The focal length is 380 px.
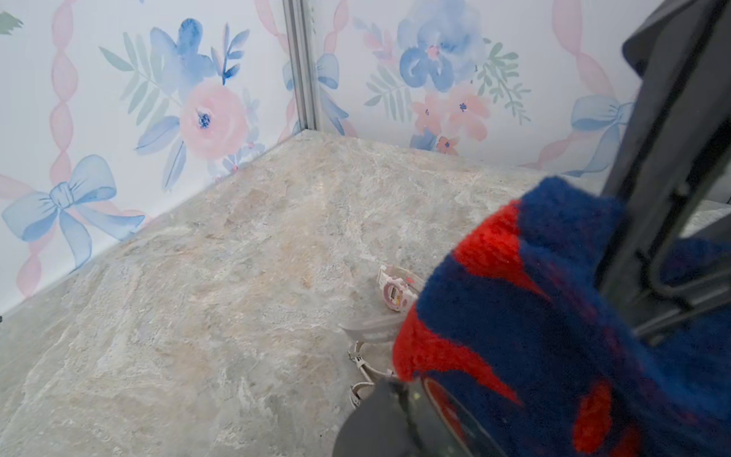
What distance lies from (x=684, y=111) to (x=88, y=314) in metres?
0.51

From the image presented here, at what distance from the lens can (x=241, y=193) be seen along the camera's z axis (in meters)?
0.61

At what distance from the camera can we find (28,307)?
0.42 metres

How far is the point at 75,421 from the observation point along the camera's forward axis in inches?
11.86

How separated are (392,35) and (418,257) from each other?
1.361 ft

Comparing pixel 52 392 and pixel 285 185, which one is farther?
pixel 285 185

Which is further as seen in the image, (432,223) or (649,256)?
(432,223)

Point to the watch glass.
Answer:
(483, 456)

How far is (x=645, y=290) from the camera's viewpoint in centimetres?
9.5

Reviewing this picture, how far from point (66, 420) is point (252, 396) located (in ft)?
0.54

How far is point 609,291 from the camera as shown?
9.4 centimetres

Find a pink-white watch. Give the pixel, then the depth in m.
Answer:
(397,292), 0.406 m

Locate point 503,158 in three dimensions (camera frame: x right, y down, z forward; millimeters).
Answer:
(234, -108, 705)

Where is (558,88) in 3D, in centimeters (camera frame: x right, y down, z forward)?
(28.5, -19.0, 62.7)

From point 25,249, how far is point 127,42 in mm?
284

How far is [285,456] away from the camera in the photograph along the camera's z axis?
0.28 meters

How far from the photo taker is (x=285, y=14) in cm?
73.9

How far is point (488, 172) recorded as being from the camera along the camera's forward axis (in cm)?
62.6

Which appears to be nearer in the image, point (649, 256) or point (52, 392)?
point (649, 256)

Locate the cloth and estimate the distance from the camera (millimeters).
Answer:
(596, 341), 87 millimeters
